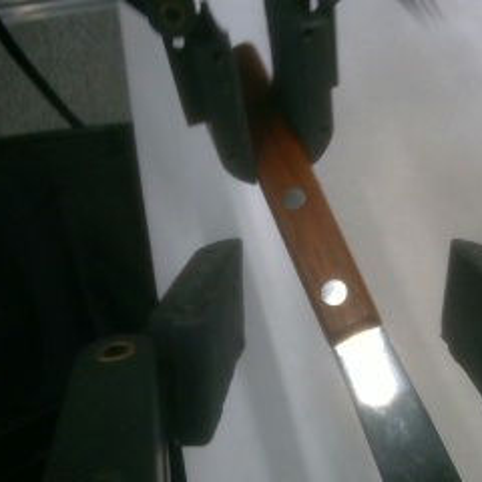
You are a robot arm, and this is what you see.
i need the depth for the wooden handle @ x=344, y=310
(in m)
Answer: 0.095 meters
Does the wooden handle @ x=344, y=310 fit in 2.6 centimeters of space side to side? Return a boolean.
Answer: true
